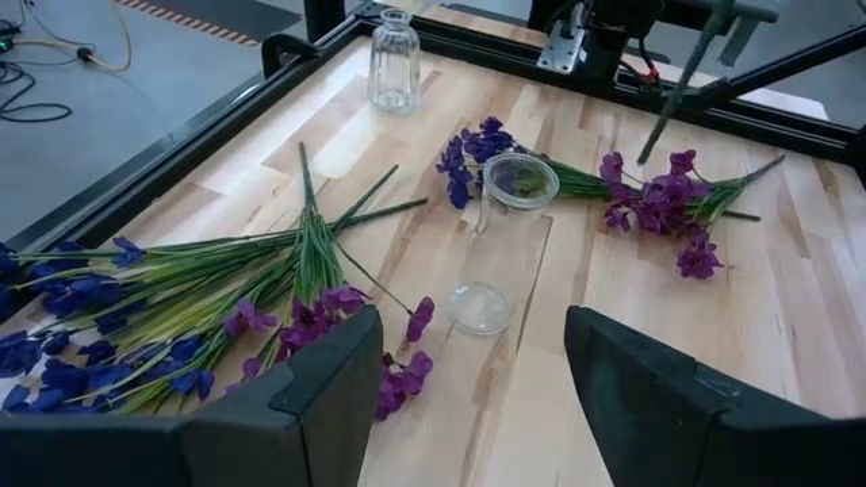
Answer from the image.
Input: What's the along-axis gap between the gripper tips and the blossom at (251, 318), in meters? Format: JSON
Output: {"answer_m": 0.174}
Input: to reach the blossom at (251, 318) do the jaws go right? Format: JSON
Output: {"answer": false}
